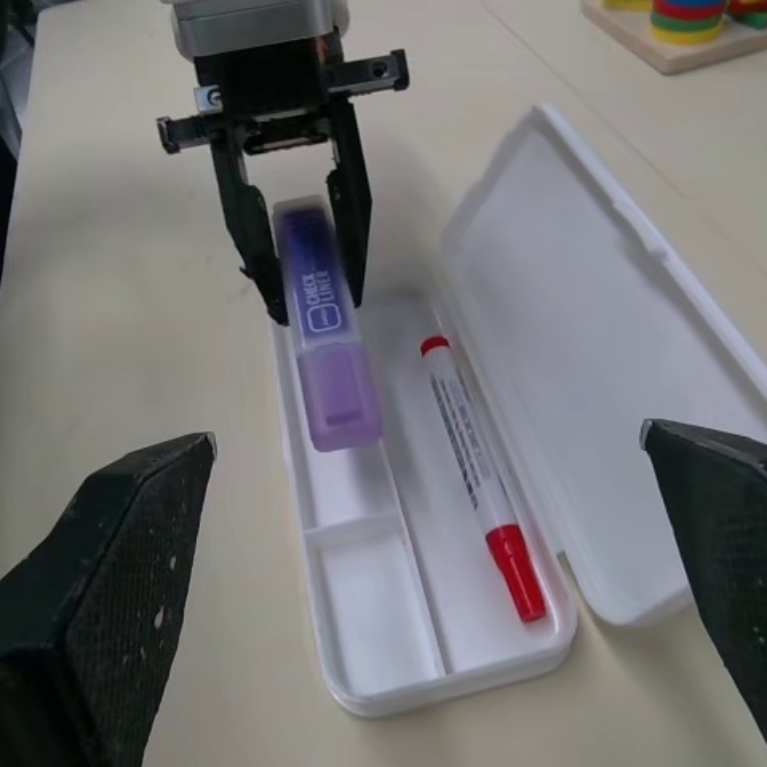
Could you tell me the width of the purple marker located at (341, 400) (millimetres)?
About 24 millimetres across.
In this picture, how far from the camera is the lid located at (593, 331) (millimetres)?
It's roughly 226 millimetres from the lens.
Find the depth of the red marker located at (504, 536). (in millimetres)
Close to 231 millimetres.
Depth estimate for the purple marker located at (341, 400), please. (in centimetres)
It's 21.9 centimetres away.
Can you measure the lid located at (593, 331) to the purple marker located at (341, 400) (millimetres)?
95 millimetres or so.
